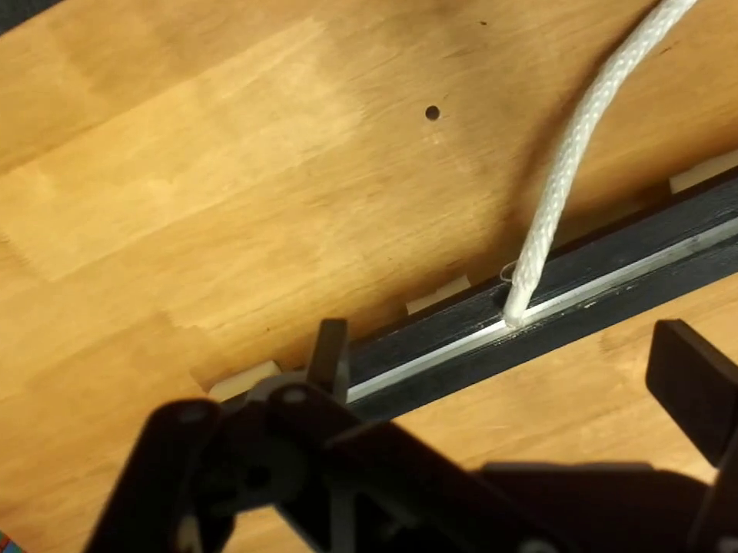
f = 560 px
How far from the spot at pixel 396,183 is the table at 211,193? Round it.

13 cm or so.

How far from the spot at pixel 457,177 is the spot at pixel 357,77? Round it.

9 cm or so.

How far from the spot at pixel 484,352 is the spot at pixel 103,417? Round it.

32 cm or so.

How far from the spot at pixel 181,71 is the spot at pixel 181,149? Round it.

5 cm or so.

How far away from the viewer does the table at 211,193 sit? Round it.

It's about 39 cm away.

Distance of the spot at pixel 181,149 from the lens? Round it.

The spot at pixel 181,149 sits about 38 cm away.

